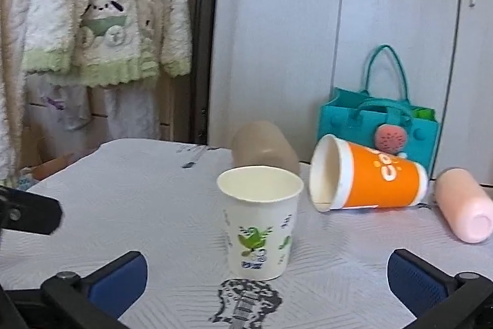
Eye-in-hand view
To set a block down between the white leaf-printed paper cup seen at (254, 223) and the orange paper cup seen at (349, 175) in the image, which side of the white leaf-printed paper cup seen at (254, 223) should it go on, left or right? Right.
If you faced the camera, which of your ears, left or right, would be farther from the teal bag seen at (352, 116)? Right.
If the wrist camera were aimed at the orange paper cup seen at (349, 175), which way should it pan to aim at the white leaf-printed paper cup seen at (254, 223), left or right? Left.
